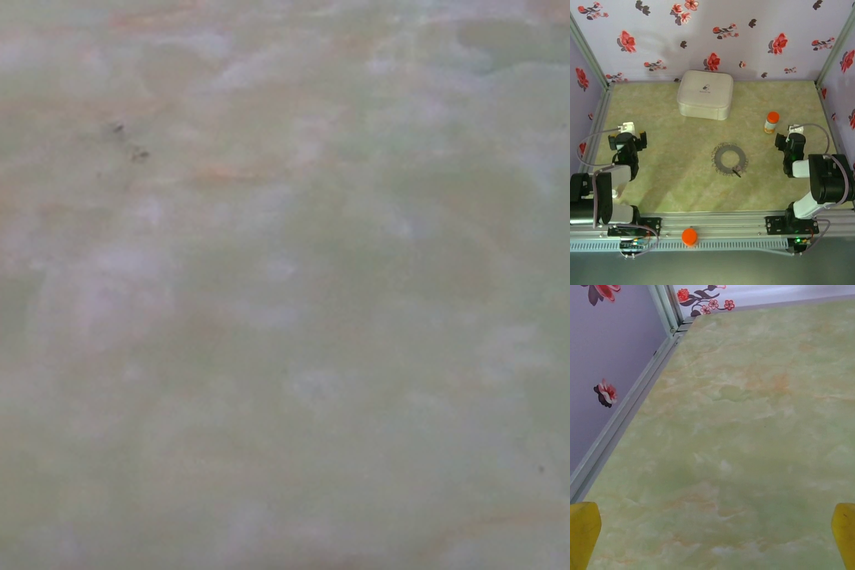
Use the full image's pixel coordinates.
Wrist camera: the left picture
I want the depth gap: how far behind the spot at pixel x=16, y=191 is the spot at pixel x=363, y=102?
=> 4.2 centimeters.
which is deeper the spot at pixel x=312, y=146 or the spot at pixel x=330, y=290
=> The spot at pixel x=312, y=146.
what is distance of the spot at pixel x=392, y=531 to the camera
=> 16.2 centimeters.
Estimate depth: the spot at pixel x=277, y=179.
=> 22.8 centimeters.
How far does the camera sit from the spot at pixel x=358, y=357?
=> 19.1 centimeters.
